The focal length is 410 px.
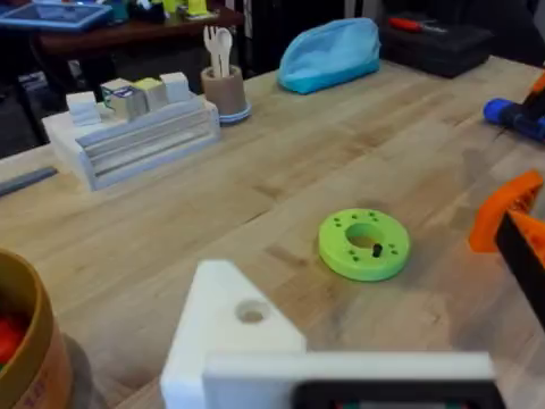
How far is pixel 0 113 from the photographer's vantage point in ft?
8.926

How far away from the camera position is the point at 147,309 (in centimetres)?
35.9

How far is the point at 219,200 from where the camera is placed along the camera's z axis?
1.575ft

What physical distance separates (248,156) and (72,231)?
0.745ft

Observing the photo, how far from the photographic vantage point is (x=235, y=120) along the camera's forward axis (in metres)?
0.635

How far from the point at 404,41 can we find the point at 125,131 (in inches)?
22.23

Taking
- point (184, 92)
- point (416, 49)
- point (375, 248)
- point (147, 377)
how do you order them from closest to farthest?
point (147, 377)
point (375, 248)
point (184, 92)
point (416, 49)

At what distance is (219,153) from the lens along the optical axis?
1.840 feet

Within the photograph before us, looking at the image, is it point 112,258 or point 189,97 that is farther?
point 189,97

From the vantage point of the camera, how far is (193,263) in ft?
1.318

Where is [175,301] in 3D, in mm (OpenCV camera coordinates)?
(-83, 84, 365)

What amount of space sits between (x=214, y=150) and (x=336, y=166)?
0.551 feet

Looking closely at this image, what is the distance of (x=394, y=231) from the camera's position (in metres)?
0.401

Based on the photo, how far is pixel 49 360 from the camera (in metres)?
0.246

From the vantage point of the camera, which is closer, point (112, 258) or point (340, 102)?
point (112, 258)

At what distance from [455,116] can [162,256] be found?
499 mm

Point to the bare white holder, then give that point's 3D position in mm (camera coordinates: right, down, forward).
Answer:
(232, 324), at (-10, 30, 103)

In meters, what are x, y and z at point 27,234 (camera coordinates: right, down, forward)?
(-0.249, 0.031, 0.442)
